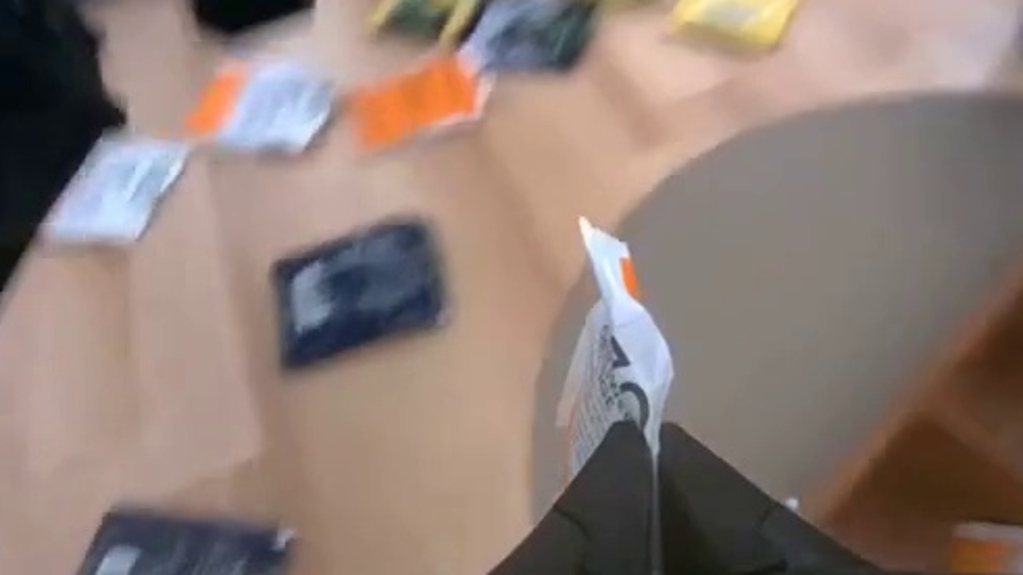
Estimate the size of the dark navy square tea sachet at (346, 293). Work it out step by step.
Real size ≈ 7.2 cm
Edge pixels: (280, 314), (437, 266)
Size in pixels = √((437 − 280)² + (314 − 266)²) = 164 px
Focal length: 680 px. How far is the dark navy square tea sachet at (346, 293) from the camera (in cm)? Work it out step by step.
Distance = focal length × real size ÷ size in pixels = 680 × 7.2 ÷ 164 = 29.9 cm
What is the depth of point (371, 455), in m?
0.26
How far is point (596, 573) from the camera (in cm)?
6.0
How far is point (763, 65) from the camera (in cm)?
36.8
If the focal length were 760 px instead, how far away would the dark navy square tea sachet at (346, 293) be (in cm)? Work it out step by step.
Distance = focal length × real size ÷ size in pixels = 760 × 7.2 ÷ 164 = 33.4 cm
